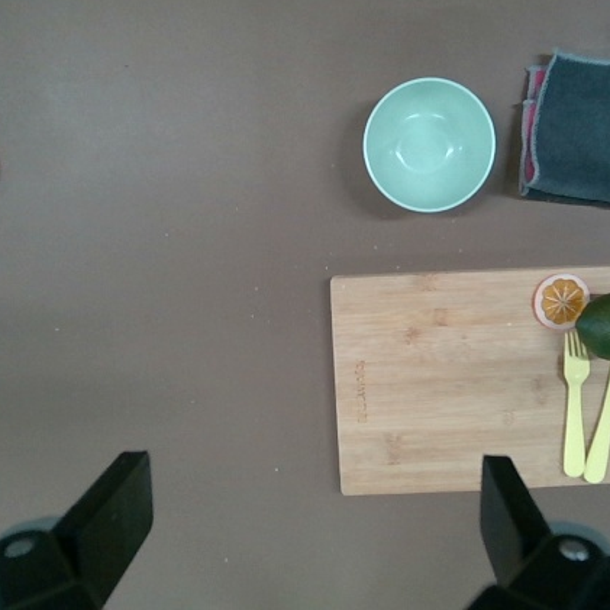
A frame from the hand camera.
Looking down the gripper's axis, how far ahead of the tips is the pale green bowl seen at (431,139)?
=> 40.0 centimetres.
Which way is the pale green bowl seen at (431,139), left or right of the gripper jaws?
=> Right.
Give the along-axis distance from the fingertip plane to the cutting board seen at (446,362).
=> 40.8 centimetres.
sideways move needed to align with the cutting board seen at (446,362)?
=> 10.6 centimetres right.
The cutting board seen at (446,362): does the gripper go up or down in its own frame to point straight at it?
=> Down.
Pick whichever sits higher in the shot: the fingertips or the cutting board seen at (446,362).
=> The cutting board seen at (446,362).
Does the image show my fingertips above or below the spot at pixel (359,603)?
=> Above.
